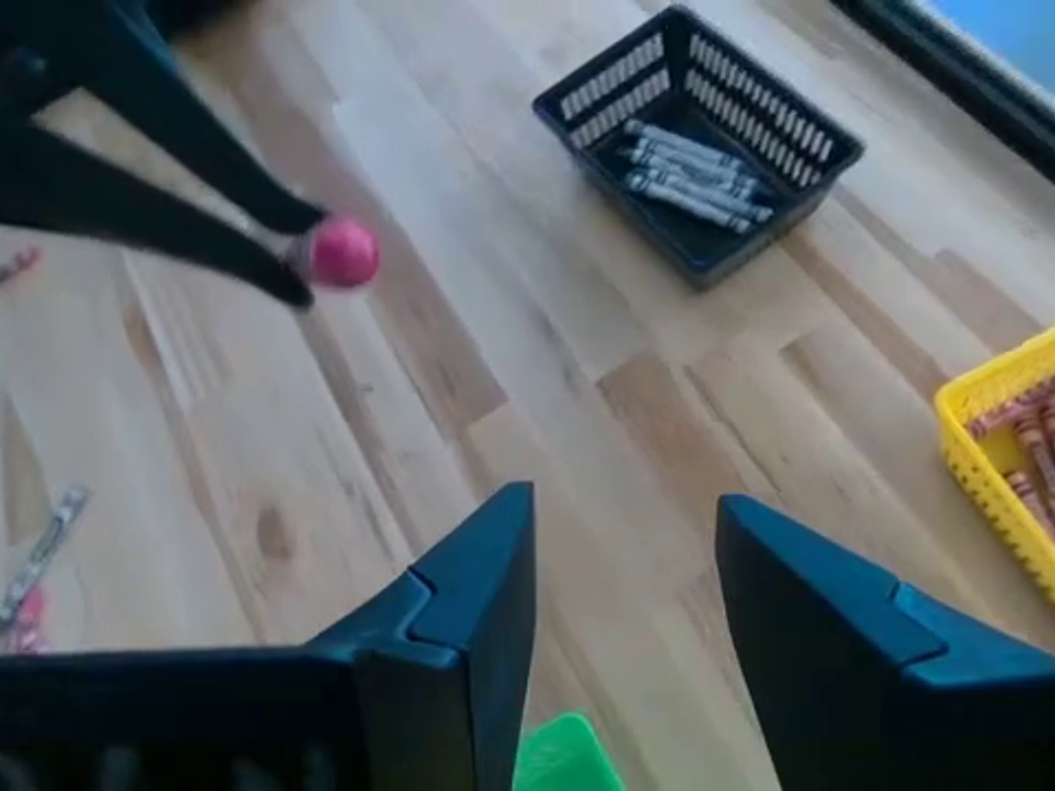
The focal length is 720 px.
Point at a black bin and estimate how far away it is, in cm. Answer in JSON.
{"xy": [675, 78], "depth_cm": 44.3}
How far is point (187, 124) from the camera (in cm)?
11.2
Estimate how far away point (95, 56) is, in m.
0.106
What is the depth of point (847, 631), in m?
0.067
